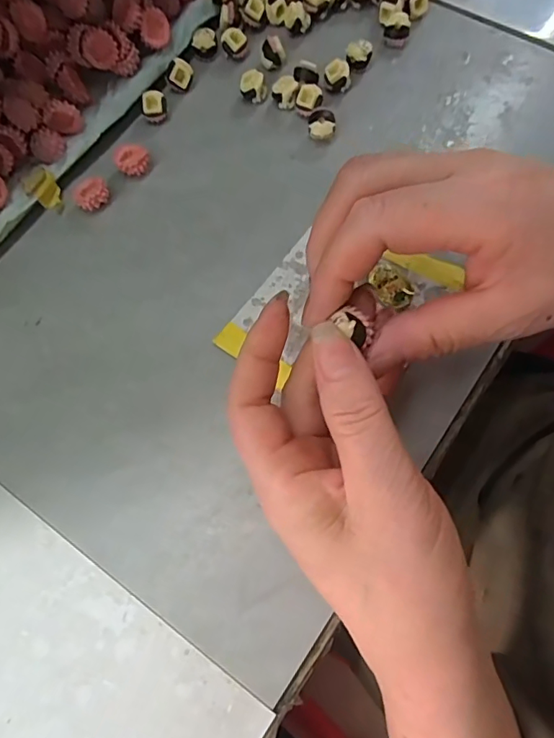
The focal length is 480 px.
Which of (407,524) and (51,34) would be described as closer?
(407,524)

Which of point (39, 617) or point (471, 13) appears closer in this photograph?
point (39, 617)

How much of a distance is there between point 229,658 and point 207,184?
0.844ft

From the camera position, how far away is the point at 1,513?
0.238 m

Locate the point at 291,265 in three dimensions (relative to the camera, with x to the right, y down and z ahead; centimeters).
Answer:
(0.8, -5.7, 27.2)

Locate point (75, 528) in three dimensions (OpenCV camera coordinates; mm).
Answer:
(-98, 78, 232)

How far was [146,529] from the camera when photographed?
23.0 cm

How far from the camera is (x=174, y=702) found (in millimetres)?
204

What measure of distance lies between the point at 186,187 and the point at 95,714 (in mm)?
278

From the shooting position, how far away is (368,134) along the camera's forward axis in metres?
0.300

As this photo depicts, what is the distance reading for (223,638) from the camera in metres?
0.211

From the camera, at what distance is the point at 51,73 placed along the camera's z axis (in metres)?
0.291

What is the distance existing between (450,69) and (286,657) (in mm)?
351

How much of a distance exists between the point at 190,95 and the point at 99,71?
55 millimetres

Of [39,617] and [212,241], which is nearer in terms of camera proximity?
[39,617]

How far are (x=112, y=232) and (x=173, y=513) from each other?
0.551 ft

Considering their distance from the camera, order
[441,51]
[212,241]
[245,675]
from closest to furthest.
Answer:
[245,675] < [212,241] < [441,51]

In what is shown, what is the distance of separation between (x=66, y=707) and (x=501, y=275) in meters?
0.254

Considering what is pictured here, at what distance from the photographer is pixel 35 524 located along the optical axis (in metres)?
0.234

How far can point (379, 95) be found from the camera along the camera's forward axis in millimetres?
308

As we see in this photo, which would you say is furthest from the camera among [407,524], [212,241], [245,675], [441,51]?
[441,51]

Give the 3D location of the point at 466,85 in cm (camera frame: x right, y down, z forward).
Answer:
(11.8, -17.7, 30.9)

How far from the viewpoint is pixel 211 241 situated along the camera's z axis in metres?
0.287
